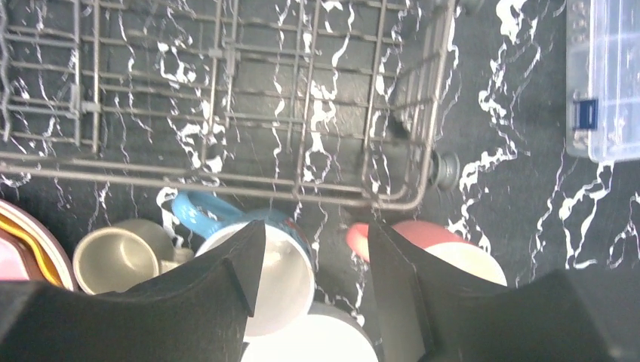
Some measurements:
### Report the depth value at the spot at pixel x=467, y=254. (Unit: millimeters) Just the number.
218

### Can you tell how far the spot at pixel x=175, y=71 is from the camera? (Unit: millimeters) Just the number.
290

### Which is farther from the spot the photo was taken from, the spot at pixel x=564, y=123 or the spot at pixel x=408, y=228?
spot at pixel x=564, y=123

